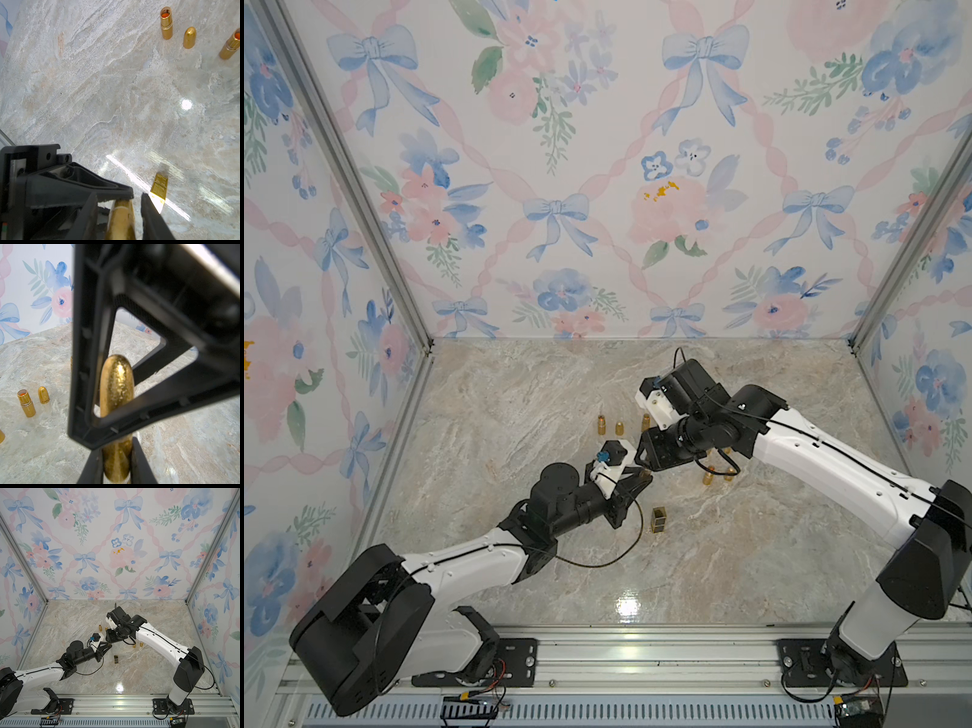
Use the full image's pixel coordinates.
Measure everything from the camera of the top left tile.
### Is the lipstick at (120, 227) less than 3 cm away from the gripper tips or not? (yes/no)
Yes.

